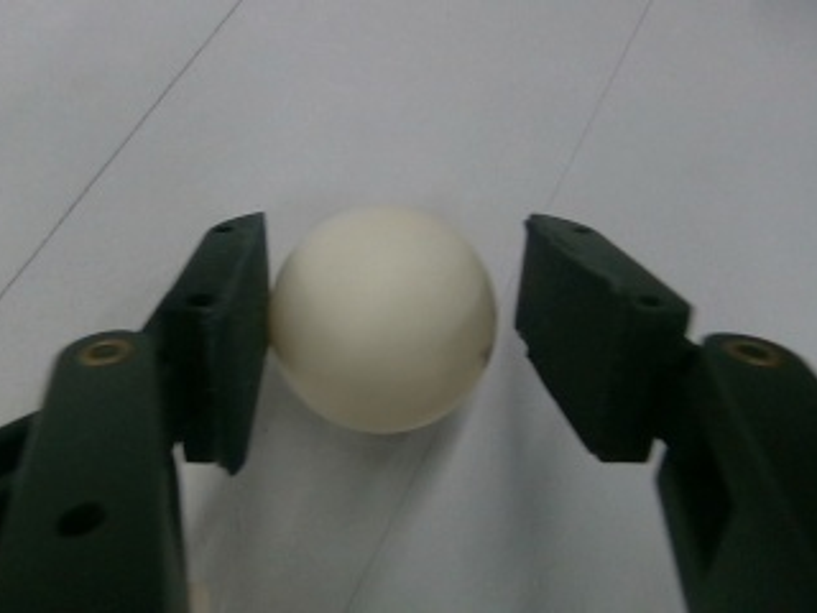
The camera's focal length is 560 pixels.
width of the white ball in mm? Roughly is fine. ~39 mm
